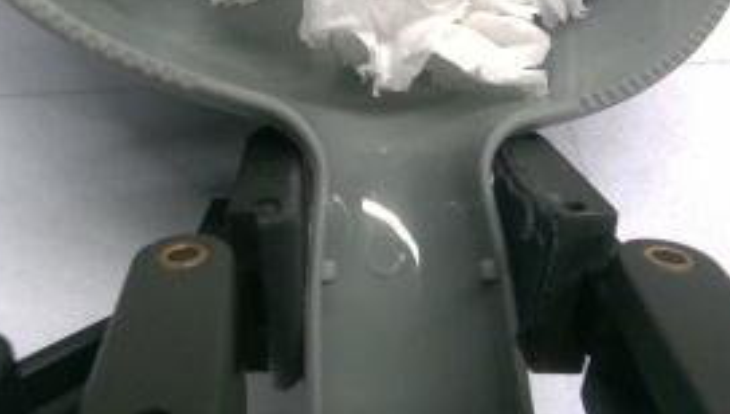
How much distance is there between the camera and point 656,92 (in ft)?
0.474

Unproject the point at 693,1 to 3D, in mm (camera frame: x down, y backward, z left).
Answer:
(-41, -117, -65)

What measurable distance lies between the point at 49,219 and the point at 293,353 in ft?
0.174

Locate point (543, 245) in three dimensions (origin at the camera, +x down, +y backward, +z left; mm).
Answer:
(5, -79, -24)

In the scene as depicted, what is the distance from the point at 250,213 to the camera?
77mm

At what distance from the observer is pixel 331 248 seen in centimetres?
9.1

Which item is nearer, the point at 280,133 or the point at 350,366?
the point at 350,366

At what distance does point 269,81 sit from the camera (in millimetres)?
110

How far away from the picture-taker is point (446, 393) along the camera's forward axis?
77 mm

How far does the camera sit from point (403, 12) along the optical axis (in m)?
0.101

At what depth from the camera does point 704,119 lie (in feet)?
0.478

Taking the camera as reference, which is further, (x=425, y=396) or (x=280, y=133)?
(x=280, y=133)

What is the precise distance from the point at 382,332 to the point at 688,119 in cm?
10.5

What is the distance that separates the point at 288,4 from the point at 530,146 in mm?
53

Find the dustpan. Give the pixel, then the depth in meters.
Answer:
(417, 345), 0.083 meters

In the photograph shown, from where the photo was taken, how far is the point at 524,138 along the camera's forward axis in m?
0.102

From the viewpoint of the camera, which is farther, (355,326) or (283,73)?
(283,73)
